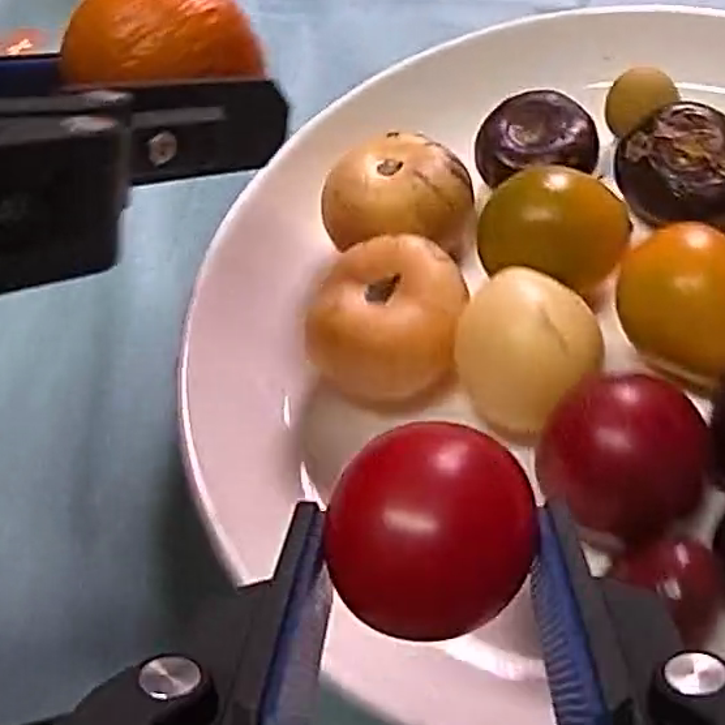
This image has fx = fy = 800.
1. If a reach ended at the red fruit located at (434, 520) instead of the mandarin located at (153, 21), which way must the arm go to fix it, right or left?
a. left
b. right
a.
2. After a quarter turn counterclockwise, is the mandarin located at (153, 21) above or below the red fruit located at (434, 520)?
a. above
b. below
b.
